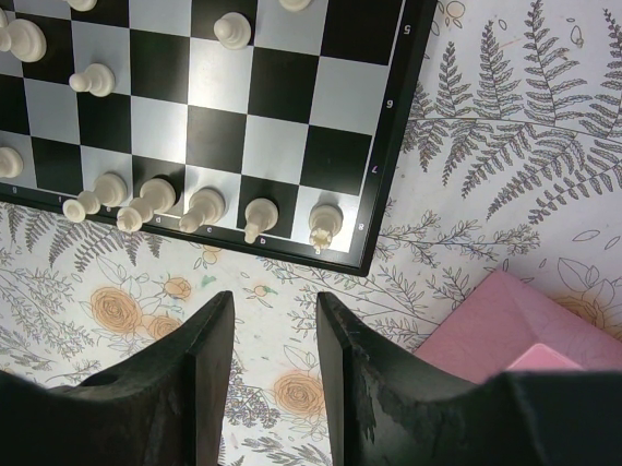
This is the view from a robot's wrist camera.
Prompt: Where would the white pawn at column 109, row 192 land, top or bottom, once the image is given a quarter-turn clockwise?
Response: top

Prompt: From the camera's view, which side of the gripper, left or right, is opposite the side the cream-white rook at column 22, row 37 is on?
Response: right

Prompt: Suppose a check flags an error unless the cream-white rook at column 22, row 37 sits left of the gripper from the camera's view. Would the check pass?
Response: yes

Prompt: If the gripper is at the image centre, which way, right or left, must it move in the image to get away from the white pawn at column 109, row 192?
Response: right

